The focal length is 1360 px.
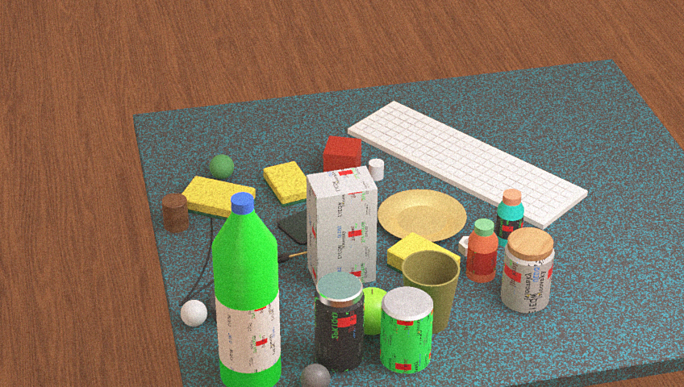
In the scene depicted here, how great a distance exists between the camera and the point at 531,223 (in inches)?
88.69

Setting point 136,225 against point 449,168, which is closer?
point 449,168

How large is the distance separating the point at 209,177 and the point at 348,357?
552 mm

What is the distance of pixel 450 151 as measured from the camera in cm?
240.2

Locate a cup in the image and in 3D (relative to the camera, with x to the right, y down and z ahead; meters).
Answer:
(433, 281), at (0.139, 0.134, 2.054)

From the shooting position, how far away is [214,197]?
7.459ft

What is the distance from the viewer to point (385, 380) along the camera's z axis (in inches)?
76.79

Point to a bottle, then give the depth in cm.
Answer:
(247, 298), 182.6 cm

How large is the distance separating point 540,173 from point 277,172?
455 millimetres

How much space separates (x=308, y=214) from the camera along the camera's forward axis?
6.851 feet

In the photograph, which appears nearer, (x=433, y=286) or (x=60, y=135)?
(x=433, y=286)

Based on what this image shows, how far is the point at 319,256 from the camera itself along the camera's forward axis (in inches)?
81.67

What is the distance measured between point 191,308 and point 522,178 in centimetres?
65.1

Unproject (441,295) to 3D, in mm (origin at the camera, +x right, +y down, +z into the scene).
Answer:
(145, 149, 1979)

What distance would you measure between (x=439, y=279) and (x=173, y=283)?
419mm

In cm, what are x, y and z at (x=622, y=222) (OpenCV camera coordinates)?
(46.8, 4.8, 226.2)

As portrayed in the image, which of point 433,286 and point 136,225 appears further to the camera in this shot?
point 136,225

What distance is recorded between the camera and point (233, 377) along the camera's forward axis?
75.50 inches

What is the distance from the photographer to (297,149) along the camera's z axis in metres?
2.437
